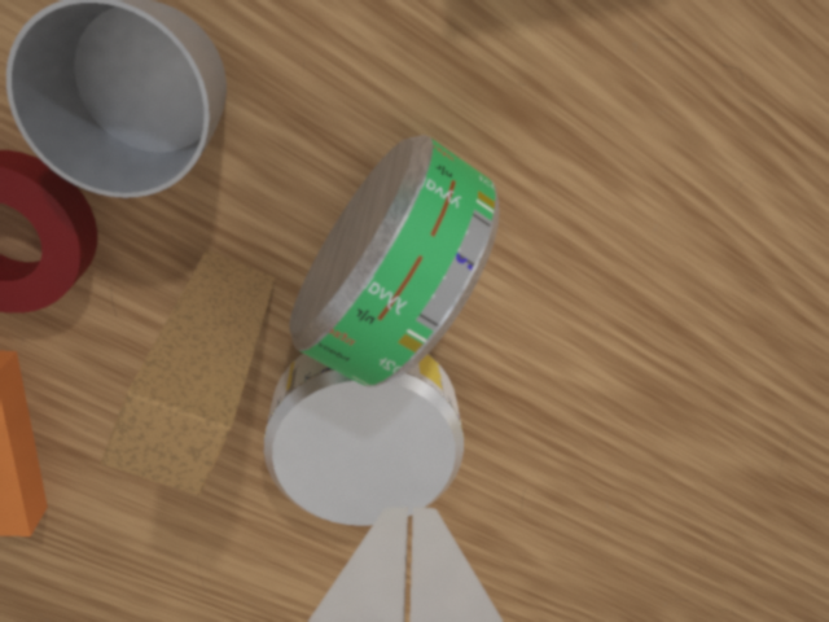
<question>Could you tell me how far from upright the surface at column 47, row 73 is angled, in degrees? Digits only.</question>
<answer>4</answer>
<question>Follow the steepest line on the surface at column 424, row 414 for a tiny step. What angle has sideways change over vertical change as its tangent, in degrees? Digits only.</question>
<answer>90</answer>
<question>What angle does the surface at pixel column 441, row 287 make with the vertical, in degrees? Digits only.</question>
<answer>69</answer>
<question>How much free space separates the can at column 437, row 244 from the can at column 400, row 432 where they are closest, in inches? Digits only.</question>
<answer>0.3</answer>
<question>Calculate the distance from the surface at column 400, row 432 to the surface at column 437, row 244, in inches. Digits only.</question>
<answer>4.3</answer>
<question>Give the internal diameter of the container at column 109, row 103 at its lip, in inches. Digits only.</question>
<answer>2.2</answer>
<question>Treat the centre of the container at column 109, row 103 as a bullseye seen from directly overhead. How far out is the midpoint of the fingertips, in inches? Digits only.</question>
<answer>4.1</answer>
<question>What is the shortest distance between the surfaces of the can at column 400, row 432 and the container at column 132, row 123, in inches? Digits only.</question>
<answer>3.7</answer>
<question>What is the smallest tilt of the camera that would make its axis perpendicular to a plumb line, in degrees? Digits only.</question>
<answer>63</answer>
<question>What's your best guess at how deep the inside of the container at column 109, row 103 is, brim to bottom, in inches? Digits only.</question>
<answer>1.6</answer>
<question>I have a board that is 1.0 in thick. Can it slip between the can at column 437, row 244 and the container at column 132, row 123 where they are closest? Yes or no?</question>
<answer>Yes.</answer>
